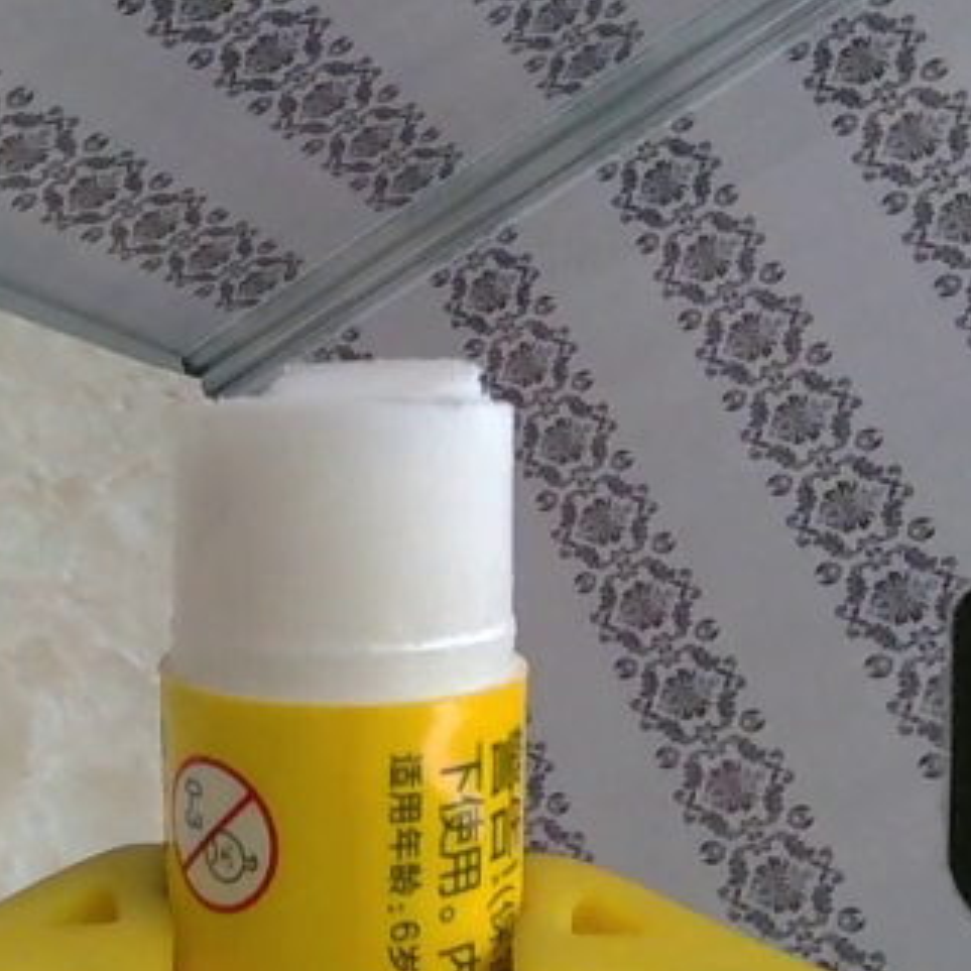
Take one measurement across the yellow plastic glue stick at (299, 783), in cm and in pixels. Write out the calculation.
Physical span ≈ 2.3 cm
Edge pixels: (167, 783), (521, 783)
Span in pixels = 521 − 167 = 354 px
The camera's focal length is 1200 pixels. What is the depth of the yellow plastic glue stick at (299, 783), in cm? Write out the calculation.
Distance = focal length × physical span ÷ span in pixels = 1200 × 2.3 ÷ 354 = 7.8 cm
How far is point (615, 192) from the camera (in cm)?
79.0
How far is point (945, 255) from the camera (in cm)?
68.8
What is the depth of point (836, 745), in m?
0.681
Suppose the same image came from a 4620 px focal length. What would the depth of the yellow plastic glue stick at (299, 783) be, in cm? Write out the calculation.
Distance = focal length × physical span ÷ span in pixels = 4620 × 2.3 ÷ 354 = 30.0 cm
